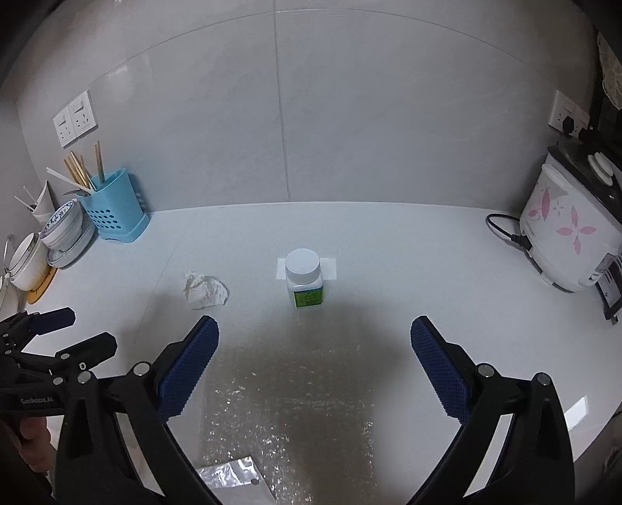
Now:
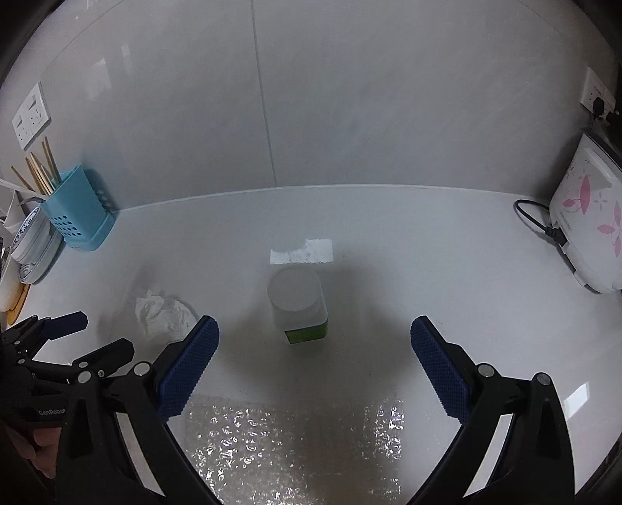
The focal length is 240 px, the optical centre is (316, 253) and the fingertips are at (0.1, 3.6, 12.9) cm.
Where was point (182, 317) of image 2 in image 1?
[216, 289]
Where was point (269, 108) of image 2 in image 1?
[286, 138]
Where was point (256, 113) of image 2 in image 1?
[276, 141]
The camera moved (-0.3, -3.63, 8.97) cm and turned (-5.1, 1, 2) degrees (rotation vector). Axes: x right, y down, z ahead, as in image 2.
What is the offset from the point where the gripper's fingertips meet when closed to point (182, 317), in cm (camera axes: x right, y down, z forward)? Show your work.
In image 1: (216, 289)
Lens distortion: too large to triangulate
Estimated depth ≈ 20.2 cm
Right of the camera ≈ -13.1 cm
Down from the camera ≈ 6.3 cm
From the fingertips = (right, down, depth) - fingertips = (-13.1, 6.3, 20.2) - (0.1, 3.6, 12.9) = (-13.2, 2.7, 7.3) cm
Between the fingers? no
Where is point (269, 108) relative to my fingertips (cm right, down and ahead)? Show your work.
In image 1: (286, 138)
Lens distortion: too large to triangulate
Estimated depth ≈ 23.5 cm
Right of the camera ≈ -5.5 cm
Down from the camera ≈ -16.6 cm
From the fingertips = (right, down, depth) - fingertips = (-5.5, -16.6, 23.5) - (0.1, 3.6, 12.9) = (-5.6, -20.2, 10.6) cm
Between the fingers? no
